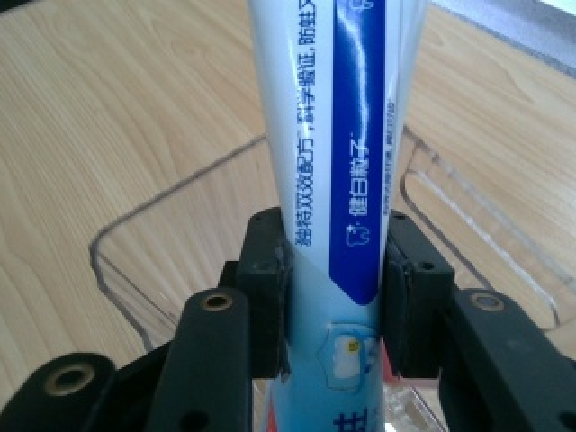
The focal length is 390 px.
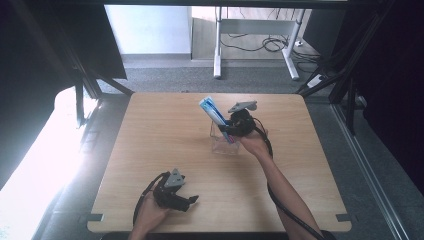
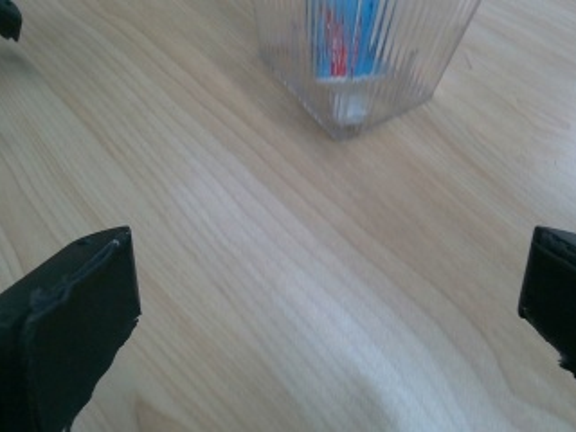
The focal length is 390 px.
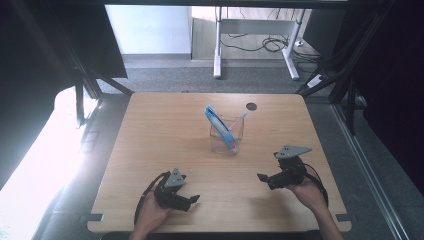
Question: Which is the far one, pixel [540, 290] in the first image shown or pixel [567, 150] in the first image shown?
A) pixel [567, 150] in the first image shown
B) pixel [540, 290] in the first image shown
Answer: A

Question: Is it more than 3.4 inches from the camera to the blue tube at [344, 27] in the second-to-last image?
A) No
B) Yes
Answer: B

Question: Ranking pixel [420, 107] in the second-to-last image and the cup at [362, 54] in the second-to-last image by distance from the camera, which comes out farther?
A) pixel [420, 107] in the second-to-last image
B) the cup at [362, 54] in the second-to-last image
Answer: A

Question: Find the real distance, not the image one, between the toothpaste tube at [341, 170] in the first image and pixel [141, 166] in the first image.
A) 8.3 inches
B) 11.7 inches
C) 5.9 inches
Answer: A

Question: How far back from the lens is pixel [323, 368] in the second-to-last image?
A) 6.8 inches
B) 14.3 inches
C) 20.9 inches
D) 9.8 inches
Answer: A

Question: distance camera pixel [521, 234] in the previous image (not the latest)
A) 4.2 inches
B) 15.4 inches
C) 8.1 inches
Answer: C

